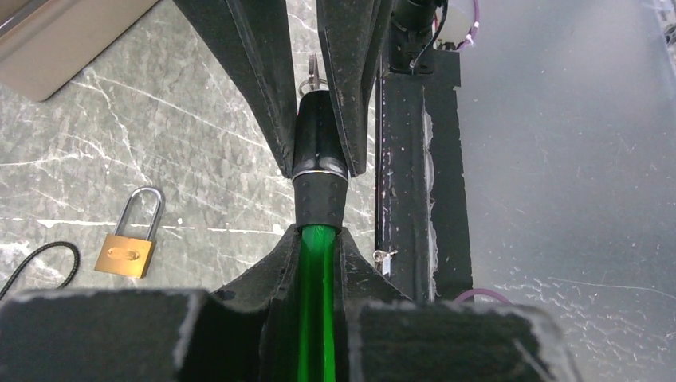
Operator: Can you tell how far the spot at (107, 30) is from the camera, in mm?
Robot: 493 mm
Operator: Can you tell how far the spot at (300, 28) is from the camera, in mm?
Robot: 552 mm
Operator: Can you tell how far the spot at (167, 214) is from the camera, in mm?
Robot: 447 mm
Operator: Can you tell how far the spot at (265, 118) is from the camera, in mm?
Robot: 117 mm
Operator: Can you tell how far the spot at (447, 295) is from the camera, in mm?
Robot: 435 mm
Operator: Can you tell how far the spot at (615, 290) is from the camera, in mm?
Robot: 456 mm
